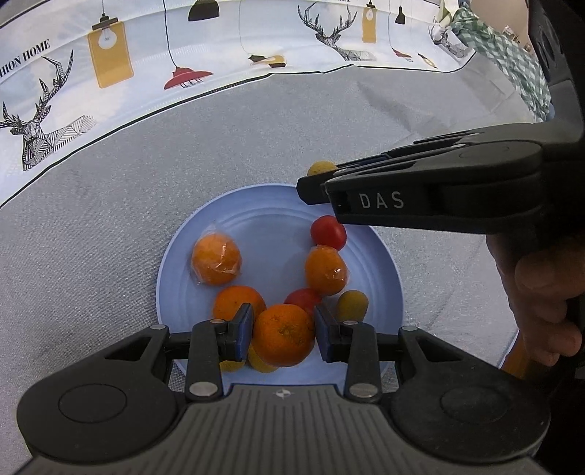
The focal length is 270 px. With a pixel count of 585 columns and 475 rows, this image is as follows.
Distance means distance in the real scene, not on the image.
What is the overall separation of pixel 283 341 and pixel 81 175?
0.926ft

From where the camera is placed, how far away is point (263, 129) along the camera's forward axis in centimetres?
31.3

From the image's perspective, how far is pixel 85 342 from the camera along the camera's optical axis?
6.70 inches

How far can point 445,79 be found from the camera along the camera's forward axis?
60.3 centimetres

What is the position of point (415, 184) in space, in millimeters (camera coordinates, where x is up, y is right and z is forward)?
(18, 40, 75)

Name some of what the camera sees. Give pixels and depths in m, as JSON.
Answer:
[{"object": "yellow-green fruit", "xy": [352, 305], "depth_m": 0.214}, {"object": "round pale-blue plate", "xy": [172, 263], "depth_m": 0.197}, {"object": "large bare orange", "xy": [284, 334], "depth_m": 0.130}, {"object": "grey tablecloth", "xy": [110, 227], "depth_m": 0.221}]

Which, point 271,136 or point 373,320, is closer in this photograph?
point 373,320

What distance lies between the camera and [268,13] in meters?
0.381

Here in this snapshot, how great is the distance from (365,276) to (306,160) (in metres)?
0.149

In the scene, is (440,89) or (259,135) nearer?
(259,135)

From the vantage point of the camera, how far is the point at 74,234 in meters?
0.207

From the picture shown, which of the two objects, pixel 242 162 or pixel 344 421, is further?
pixel 242 162

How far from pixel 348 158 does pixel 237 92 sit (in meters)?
0.182

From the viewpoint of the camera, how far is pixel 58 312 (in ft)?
0.567

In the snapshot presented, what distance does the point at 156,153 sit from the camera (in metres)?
0.268

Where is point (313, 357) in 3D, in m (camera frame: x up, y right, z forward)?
(-0.089, 0.021, 0.201)

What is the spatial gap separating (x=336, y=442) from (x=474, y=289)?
31.3cm

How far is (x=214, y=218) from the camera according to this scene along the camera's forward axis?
22.7 cm
